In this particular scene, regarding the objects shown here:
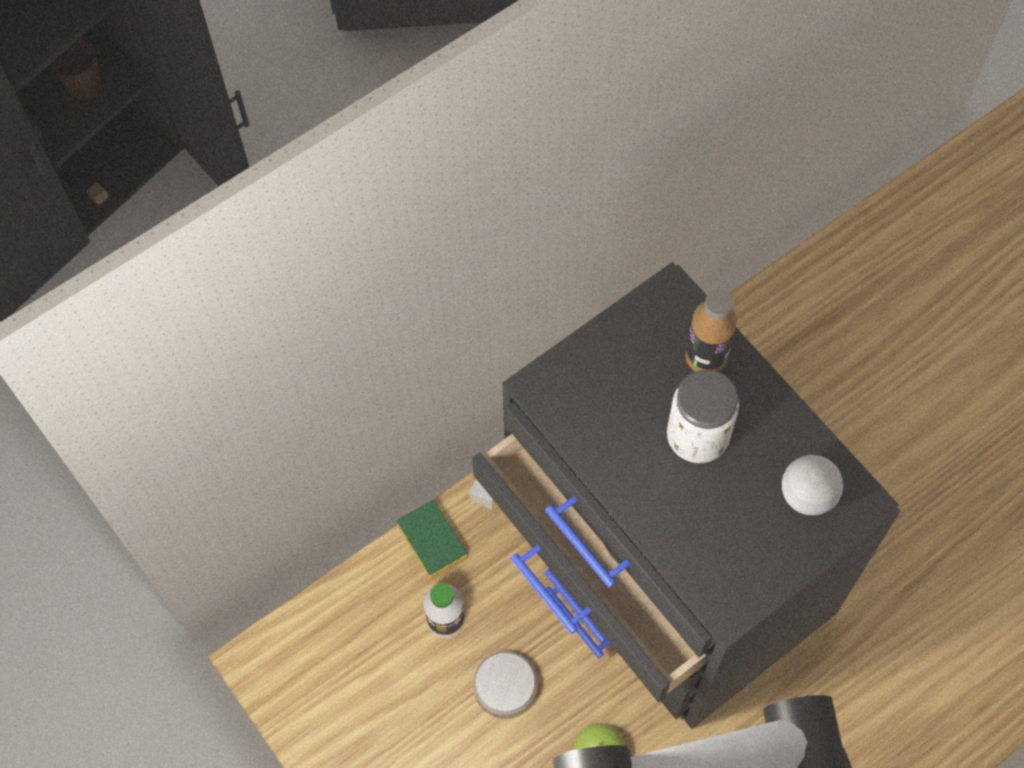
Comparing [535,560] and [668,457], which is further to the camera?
[535,560]

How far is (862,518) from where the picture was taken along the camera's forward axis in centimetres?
187.5

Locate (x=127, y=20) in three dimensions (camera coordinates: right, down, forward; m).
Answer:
(-0.700, -0.662, 3.035)

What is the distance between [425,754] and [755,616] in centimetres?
57.9

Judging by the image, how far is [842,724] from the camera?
2.209m

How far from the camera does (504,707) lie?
2.188 metres

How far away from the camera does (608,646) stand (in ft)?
7.396

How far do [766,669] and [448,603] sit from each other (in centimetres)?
44.2

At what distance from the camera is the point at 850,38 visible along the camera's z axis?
274.5 centimetres

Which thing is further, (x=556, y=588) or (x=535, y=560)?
(x=535, y=560)

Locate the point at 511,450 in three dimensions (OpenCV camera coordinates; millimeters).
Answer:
(-1, 82, 2060)

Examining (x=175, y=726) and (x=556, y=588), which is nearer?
(x=556, y=588)

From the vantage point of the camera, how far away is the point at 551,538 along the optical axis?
198.5cm

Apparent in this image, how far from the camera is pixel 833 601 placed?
2.133 m

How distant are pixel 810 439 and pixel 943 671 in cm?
51.3

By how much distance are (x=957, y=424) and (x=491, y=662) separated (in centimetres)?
75.1

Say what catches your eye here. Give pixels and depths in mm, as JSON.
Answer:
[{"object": "jar", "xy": [702, 416], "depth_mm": 1804}, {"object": "ball", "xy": [812, 485], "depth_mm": 1823}]

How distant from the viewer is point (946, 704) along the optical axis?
2.218 m
